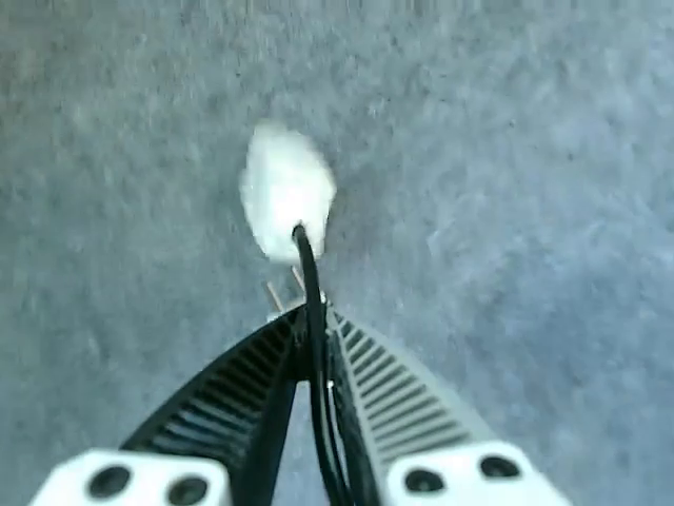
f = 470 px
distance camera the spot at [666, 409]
17.3 cm
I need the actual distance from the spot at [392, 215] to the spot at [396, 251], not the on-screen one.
1.4 cm
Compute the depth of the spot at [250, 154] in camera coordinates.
18.1 cm
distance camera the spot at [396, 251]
17.9 cm
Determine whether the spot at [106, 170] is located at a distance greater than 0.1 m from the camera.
Yes
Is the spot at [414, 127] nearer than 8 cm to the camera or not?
No
